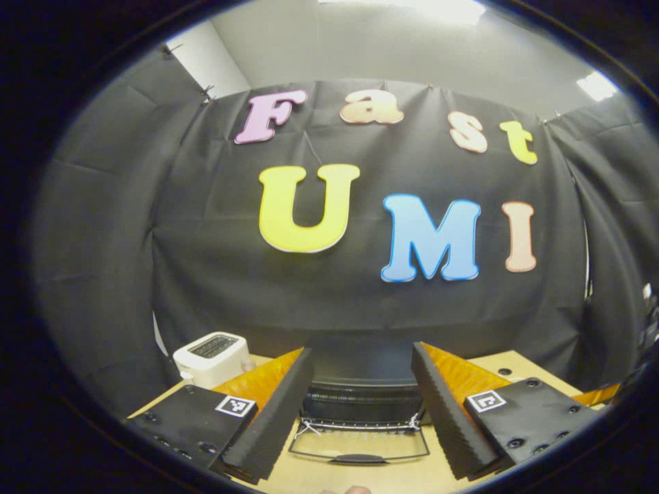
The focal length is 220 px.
Q: The spot at <453, 272> is less than 27 centimeters from camera, true?
A: no
Q: In terms of distance from the camera, does the spot at <268, 325> exceed the spot at <338, 395>?
A: yes
Q: Tell me the distance from the viewpoint to the spot at <379, 165>. Give it in cm.
A: 70.2 centimeters
Q: what depth is the spot at <371, 165> at
Give it in cm.
A: 70.6 centimeters
Q: Please report the distance between the lens and the spot at <203, 268>. Give it in cm.
A: 71.6 centimeters
Q: Taking 130 centimeters as the threshold, is the spot at <417, 335> beyond it from the camera?
A: no
